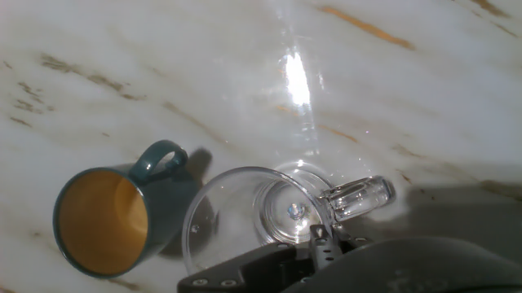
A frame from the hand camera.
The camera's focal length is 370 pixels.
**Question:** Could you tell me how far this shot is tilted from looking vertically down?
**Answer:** 13 degrees

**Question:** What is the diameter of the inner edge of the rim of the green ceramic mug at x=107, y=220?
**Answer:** 3.1 in

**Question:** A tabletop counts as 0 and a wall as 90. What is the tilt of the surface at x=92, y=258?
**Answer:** 90 degrees

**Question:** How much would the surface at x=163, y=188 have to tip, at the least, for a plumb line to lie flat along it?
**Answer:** 2 degrees

